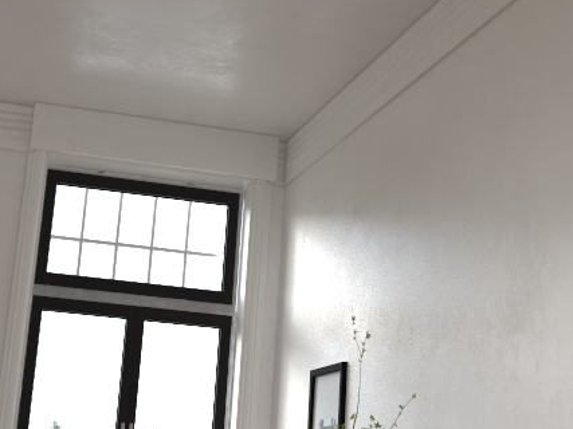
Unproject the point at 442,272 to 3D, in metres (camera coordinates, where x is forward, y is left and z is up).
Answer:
(5.93, -0.77, -0.28)

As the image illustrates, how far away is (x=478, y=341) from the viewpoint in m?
5.45

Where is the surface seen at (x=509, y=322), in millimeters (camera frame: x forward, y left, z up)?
(5178, -952, -459)

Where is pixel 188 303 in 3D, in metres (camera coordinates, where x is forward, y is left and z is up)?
(8.84, 0.73, -0.66)

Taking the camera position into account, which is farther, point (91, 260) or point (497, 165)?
point (91, 260)

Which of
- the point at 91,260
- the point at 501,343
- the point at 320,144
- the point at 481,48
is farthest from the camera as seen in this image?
the point at 91,260

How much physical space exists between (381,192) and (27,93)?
2800 millimetres

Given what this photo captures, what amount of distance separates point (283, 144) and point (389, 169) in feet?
7.48

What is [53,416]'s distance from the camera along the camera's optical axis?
8.42m

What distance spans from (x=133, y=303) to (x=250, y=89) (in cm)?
192

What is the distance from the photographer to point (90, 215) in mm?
8787

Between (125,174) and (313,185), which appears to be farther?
(125,174)

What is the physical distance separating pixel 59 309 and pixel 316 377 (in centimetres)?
206

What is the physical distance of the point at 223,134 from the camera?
8.76 metres

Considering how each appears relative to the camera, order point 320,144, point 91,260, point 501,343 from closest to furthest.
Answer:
point 501,343, point 320,144, point 91,260

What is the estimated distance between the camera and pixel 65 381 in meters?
8.49

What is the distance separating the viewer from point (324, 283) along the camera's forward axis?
7.76m

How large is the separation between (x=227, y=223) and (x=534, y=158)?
4234mm

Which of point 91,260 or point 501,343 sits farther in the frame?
point 91,260

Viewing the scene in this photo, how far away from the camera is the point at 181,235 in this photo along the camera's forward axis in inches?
353

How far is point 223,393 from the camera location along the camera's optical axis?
345 inches

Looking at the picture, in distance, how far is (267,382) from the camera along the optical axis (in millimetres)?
8619

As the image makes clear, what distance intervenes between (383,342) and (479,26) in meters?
1.86
